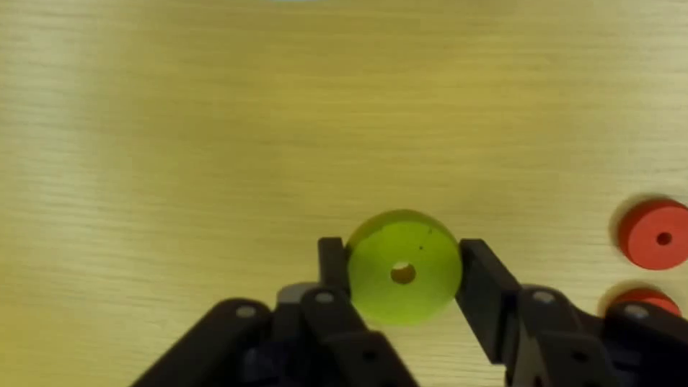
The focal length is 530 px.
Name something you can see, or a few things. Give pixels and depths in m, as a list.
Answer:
- yellow disc [378,281]: 0.157 m
- red disc [663,236]: 0.284 m

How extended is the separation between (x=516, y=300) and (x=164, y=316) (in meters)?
0.238

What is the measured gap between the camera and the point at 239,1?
0.248 m

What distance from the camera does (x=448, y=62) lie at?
258 millimetres

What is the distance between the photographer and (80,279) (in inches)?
11.86

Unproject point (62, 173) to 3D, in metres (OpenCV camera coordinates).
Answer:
(-0.153, -0.011, 0.278)

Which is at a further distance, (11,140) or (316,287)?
(11,140)

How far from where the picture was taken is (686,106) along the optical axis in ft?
0.871

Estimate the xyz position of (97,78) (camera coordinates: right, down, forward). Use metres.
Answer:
(-0.125, -0.058, 0.261)

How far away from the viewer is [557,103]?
26.5 cm

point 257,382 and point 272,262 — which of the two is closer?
point 257,382

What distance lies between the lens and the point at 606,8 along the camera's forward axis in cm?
25.0

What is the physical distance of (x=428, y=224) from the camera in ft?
0.510

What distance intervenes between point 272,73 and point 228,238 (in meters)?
0.095

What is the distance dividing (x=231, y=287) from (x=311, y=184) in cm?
7.9

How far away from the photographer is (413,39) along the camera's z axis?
0.255 meters

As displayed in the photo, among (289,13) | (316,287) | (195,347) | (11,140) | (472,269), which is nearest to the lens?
(195,347)

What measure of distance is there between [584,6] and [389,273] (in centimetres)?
17.2
